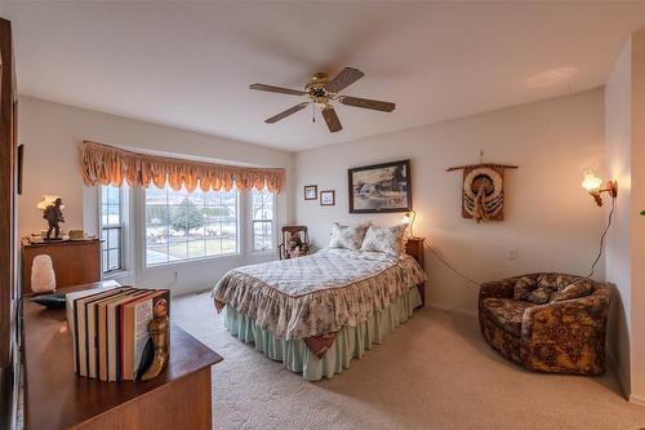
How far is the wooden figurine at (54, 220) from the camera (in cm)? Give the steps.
Edge pixels: (53, 201), (57, 238)
Real span ≈ 34.7 cm
Apparent span = √((57 - 53)² + (238 - 201)²) = 37 px
Focal length ≈ 290 px
Distance from the camera = focal length × real span / apparent span = 290 × 34.7 / 37 = 272.0 cm
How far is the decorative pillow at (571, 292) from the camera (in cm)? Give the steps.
Edge pixels: (551, 298), (593, 287)
Real span ≈ 36.3 cm
Apparent span = √((593 - 551)² + (298 - 287)²) = 43 px
Distance from the camera = focal length × real span / apparent span = 290 × 36.3 / 43 = 244.8 cm
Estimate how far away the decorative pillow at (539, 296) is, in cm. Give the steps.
Edge pixels: (526, 296), (551, 296)
Real span ≈ 23.6 cm
Apparent span = 551 - 526 = 25 px
Distance from the camera = focal length × real span / apparent span = 290 × 23.6 / 25 = 273.8 cm
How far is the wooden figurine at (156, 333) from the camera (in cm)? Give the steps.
Edge pixels: (165, 298), (153, 378)
Real span ≈ 26.9 cm
Apparent span = √((165 - 153)² + (378 - 298)²) = 81 px
Distance from the camera = focal length × real span / apparent span = 290 × 26.9 / 81 = 96.3 cm
